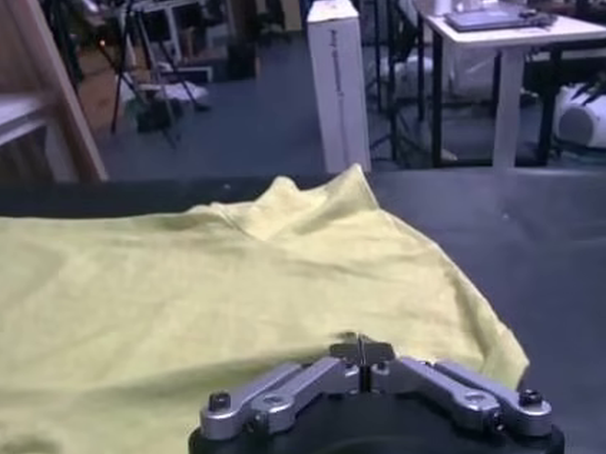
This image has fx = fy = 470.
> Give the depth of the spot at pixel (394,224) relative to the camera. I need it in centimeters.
40.3
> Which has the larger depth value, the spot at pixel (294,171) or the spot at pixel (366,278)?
spot at pixel (294,171)
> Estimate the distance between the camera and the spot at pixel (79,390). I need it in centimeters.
28.1
